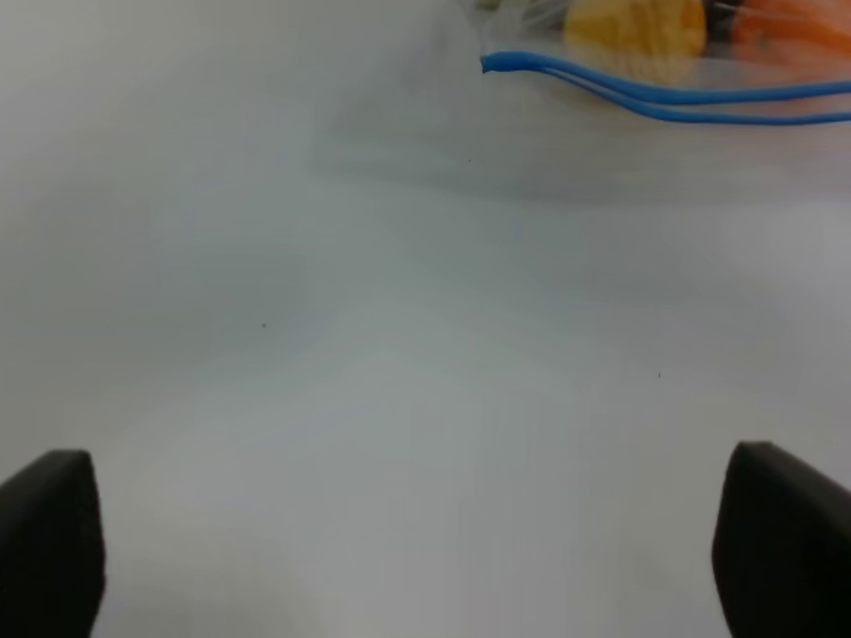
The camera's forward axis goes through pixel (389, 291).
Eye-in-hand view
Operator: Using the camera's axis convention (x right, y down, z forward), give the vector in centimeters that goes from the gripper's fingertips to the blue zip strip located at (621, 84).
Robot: (12.4, -14.5, 37.0)
